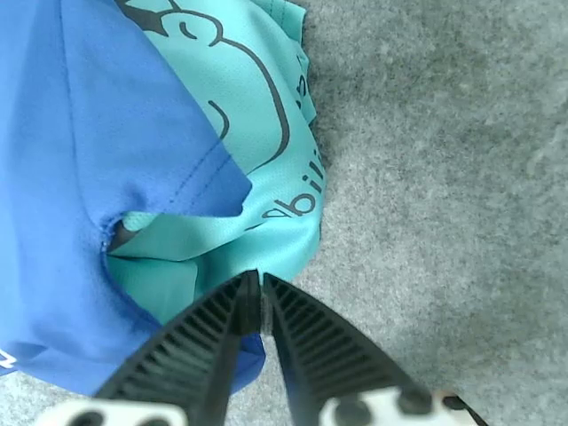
[request] Distance from the surface at <205, 31> to the surface at <157, 407>?
a. 14 cm
b. 10 cm
[reply] a
[request] camera distance: the surface at <354, 89> less than the surface at <205, 31>?
a. Yes
b. No
[reply] b
[request] Taking the surface at <157, 407> as the closer one, how much farther is the surface at <346, 170>?
a. 15 cm
b. 125 cm
c. 31 cm
d. 62 cm
[reply] a
[request] How far does the camera sit from the surface at <540, 169>?
a. 22 cm
b. 10 cm
[reply] a
[request] What's the camera depth reading for the surface at <371, 94>?
a. 22 cm
b. 11 cm
[reply] a
[request] How far does the surface at <354, 89> sit from the surface at <346, 170>?
a. 4 cm
b. 1 cm
c. 3 cm
d. 2 cm
[reply] a
